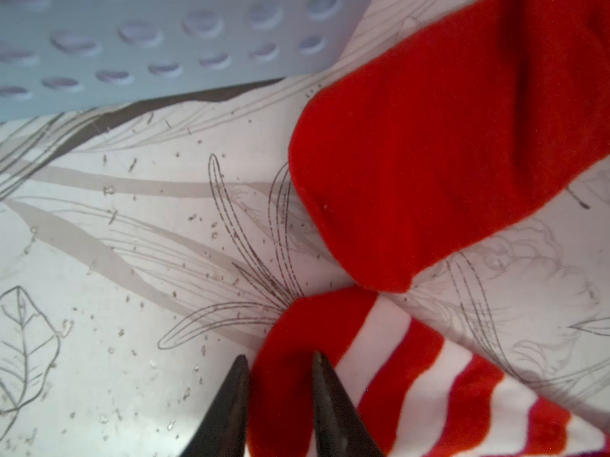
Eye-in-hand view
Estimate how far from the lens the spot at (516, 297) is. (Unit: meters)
The spot at (516, 297) appears at a camera distance of 0.115 meters.
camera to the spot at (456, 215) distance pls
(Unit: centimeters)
The spot at (456, 215) is at a depth of 10.7 centimeters.
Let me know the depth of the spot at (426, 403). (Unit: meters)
From where the picture was taken, the spot at (426, 403) is about 0.103 meters away.
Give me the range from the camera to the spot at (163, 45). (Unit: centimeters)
The z-distance from the camera to the spot at (163, 45) is 6.4 centimeters.
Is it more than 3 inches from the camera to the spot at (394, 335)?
Yes.
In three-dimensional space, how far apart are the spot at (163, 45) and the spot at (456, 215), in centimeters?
A string stretched from the spot at (163, 45) to the spot at (456, 215) would measure 11.2 centimeters.
